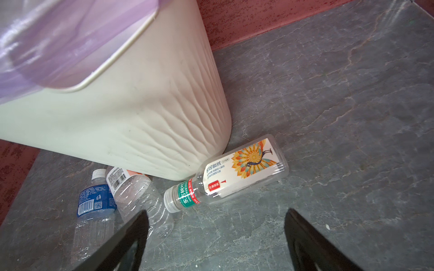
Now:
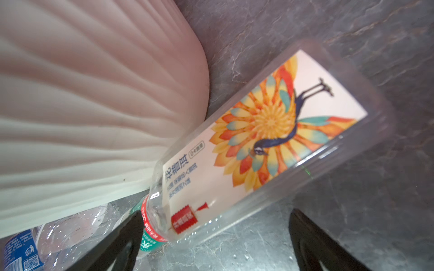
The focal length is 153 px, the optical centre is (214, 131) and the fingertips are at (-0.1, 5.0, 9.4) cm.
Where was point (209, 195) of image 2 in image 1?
[227, 177]
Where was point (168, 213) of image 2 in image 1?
[207, 183]
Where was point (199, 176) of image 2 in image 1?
[224, 170]
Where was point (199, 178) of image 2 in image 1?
[224, 171]
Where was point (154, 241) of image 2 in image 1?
[190, 200]
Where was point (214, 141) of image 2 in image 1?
[233, 159]
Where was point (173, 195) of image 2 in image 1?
[211, 176]
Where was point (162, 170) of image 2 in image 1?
[206, 166]
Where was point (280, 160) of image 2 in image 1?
[254, 169]
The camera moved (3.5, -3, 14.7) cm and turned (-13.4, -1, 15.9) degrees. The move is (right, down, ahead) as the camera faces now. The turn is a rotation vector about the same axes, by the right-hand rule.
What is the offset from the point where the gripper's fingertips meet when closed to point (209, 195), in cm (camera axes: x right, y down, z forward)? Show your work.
Same point in image 1: (227, 177)
Lens distortion: small
Without the rotation = (227, 177) rotated by (13.4, 1, -15.9) degrees = (236, 135)
Disparity in y = 135 − 195 = -60 px
Pixels from centre = 135 − 131 = 4 px
Depth = (focal length × move down − pixels from centre × move ahead) ÷ disparity = (153 × (-3) − 4 × 14.7) ÷ (-60) = (-459 − 58.8) ÷ (-60) = -517.8 ÷ (-60) = 8.6 cm
Right of the camera ≈ -0.3 cm
Down from the camera ≈ 3.4 cm
Offset = (right, down, depth) − fingertips = (-0.3, 3.4, 8.6) − (-0.1, 5.0, 9.4) = (-0.2, -1.6, -0.8) cm
Between the fingers? no
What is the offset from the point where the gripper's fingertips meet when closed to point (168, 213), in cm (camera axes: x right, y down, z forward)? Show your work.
Same point in image 1: (207, 183)
Lens distortion: small
Without the rotation = (207, 183) rotated by (13.4, 1, -15.9) degrees = (219, 145)
Disparity in y = 145 − 213 = -68 px
Pixels from centre = 145 − 131 = 14 px
Depth = (focal length × move down − pixels from centre × move ahead) ÷ disparity = (153 × (-3) − 14 × 14.7) ÷ (-68) = (-459 − 205.8) ÷ (-68) = -664.8 ÷ (-68) = 9.8 cm
Right of the camera ≈ -2.9 cm
Down from the camera ≈ 4.9 cm
Offset = (right, down, depth) − fingertips = (-2.9, 4.9, 9.8) − (-0.1, 5.0, 9.4) = (-2.8, -0.1, 0.4) cm
Between the fingers? maybe
